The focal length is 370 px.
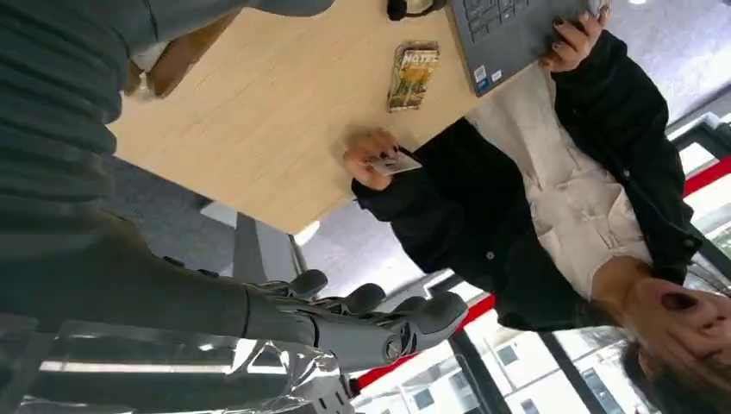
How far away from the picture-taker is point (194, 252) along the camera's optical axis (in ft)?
6.306

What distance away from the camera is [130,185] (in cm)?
143.6

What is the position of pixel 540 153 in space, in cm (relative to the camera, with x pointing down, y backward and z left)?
(-10.1, -66.2, -31.0)

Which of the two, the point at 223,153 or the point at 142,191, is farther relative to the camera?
the point at 142,191

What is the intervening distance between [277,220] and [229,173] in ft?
0.491

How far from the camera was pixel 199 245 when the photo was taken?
189.7cm

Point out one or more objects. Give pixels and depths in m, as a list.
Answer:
- card (395, 162): 0.564 m
- small packet (413, 74): 0.507 m

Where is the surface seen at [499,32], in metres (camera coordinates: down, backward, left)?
(-0.241, -0.503, -0.181)

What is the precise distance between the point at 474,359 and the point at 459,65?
3.369 m

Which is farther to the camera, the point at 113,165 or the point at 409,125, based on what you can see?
the point at 113,165

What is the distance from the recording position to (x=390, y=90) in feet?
1.700

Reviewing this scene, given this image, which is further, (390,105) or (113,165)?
(113,165)

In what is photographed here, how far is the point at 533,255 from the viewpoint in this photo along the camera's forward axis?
663mm

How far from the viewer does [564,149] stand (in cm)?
65.4

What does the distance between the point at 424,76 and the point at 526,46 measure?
16.8cm

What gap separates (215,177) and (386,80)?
267 mm

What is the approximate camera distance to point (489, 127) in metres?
0.715

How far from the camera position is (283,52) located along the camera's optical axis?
409 mm
